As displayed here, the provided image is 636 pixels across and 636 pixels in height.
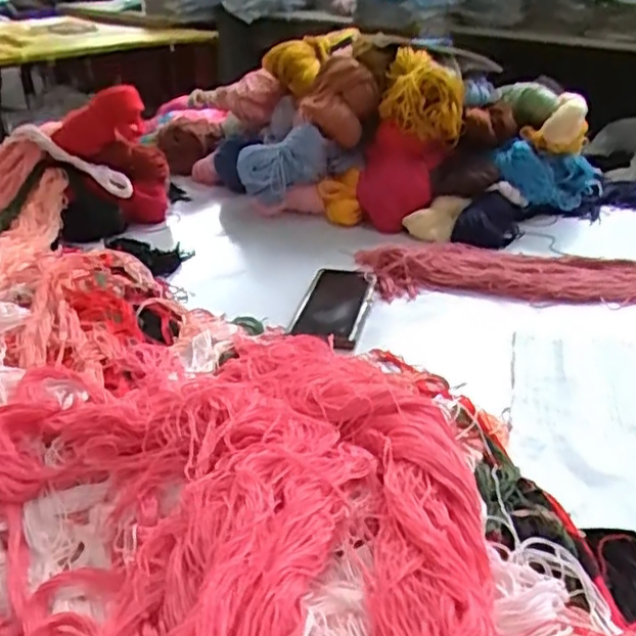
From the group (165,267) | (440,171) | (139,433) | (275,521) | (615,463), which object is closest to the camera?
(275,521)

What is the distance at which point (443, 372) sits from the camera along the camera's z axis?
25.79 inches

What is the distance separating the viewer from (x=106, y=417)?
488mm

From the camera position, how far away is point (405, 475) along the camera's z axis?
41.0 centimetres

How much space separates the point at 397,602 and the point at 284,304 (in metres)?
0.610

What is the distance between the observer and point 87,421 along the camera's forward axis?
49.4 centimetres

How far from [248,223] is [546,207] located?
1.462ft

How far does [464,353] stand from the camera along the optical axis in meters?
0.684

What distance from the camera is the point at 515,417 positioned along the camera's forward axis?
58.3cm

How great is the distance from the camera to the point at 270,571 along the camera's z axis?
35.0cm

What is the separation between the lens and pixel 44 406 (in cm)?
51.3

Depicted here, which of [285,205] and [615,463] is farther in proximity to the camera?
[285,205]

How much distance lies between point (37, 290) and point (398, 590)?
1.557 ft

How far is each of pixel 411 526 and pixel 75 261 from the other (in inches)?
20.53

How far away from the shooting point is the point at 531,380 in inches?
24.87

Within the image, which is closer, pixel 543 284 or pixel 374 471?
pixel 374 471

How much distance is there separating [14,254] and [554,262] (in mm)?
678

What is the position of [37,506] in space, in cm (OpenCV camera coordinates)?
(-19.4, 13.0, 46.8)

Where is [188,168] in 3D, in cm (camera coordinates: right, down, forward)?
(-23.3, -27.0, 122.4)

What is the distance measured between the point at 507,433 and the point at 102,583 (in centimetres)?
32.1

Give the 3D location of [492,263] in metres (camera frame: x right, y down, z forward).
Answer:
(0.215, -0.067, 0.837)

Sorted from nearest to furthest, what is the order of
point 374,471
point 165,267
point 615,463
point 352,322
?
point 374,471
point 615,463
point 352,322
point 165,267

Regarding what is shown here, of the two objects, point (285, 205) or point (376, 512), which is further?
point (285, 205)
